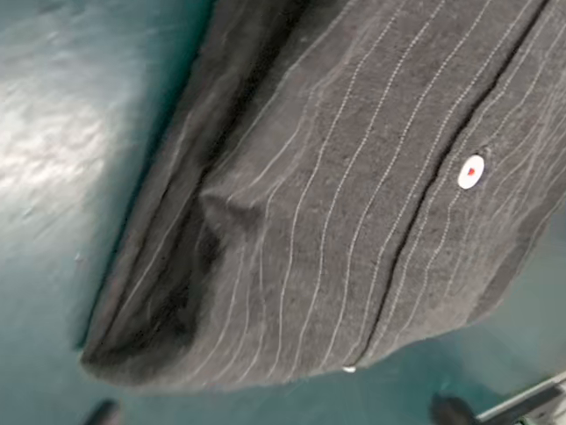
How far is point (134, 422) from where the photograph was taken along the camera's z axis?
0.703ft

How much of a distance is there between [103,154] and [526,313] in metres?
0.358

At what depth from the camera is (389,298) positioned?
211 mm

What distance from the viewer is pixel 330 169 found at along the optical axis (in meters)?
0.157

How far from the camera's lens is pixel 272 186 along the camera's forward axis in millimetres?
151

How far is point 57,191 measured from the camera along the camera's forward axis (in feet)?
0.475

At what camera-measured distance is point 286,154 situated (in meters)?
0.144

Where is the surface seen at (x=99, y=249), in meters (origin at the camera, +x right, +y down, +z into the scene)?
(-0.050, 0.008, 0.163)

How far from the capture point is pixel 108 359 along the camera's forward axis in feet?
0.579

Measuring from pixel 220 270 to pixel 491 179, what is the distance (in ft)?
0.356

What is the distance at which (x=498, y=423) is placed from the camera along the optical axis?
1.700 feet

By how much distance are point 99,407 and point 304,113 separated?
0.119 metres

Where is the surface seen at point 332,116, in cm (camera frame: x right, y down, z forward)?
(1.2, -2.3, 14.4)

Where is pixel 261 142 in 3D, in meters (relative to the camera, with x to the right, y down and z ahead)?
(-0.005, -0.016, 0.137)

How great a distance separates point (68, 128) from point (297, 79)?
55 millimetres

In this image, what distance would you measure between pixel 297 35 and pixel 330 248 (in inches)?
2.77

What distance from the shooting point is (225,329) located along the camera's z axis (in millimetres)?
157

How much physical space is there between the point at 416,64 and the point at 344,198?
4.0cm
